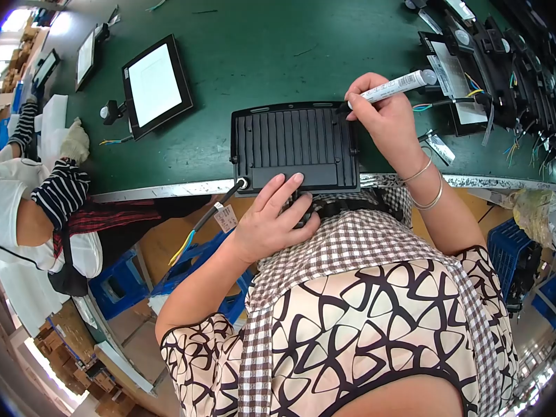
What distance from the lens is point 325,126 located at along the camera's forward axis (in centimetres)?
27.9

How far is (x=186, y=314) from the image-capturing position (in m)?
0.28

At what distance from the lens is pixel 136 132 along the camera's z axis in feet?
1.00

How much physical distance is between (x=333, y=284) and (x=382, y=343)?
70 millimetres

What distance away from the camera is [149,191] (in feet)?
1.20

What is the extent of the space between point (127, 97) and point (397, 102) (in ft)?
1.45

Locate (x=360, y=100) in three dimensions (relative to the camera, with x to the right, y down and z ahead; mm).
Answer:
(87, -114, 193)

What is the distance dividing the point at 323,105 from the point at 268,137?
94 mm

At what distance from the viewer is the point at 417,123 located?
0.27 meters

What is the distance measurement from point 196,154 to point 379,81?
0.984 ft

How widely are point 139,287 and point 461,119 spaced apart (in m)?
1.97

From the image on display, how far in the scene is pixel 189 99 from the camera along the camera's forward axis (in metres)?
0.30

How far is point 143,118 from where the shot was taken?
30.3 cm

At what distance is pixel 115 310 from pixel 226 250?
5.095 ft

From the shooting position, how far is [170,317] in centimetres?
28.5

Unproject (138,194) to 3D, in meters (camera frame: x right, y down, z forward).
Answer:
(-0.289, -0.030, 0.373)

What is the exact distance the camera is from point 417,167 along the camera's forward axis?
20.5 cm

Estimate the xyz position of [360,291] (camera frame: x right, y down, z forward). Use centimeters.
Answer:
(6.9, 7.0, 16.0)
